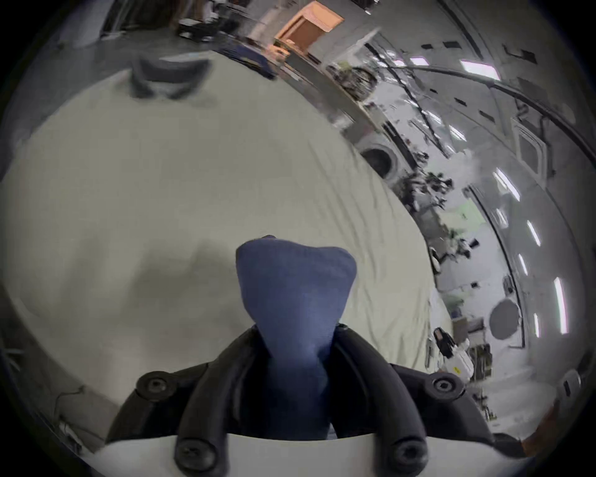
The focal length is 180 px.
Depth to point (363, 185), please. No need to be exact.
Estimated at 68 centimeters.
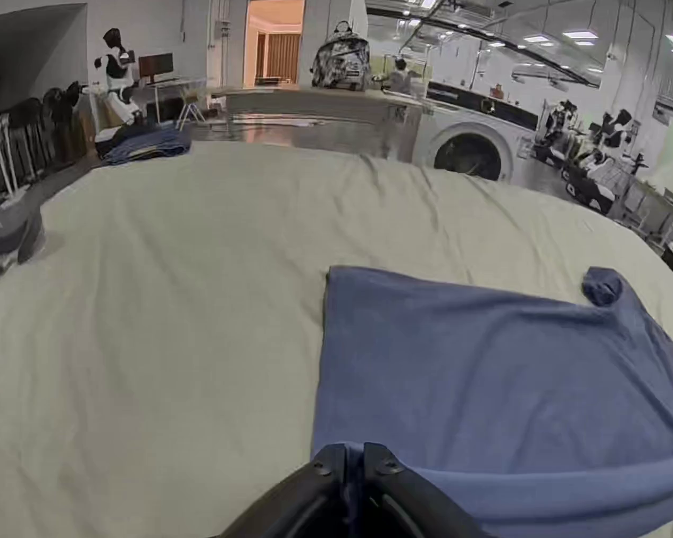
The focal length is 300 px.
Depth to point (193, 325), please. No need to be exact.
Estimated at 29 centimeters.
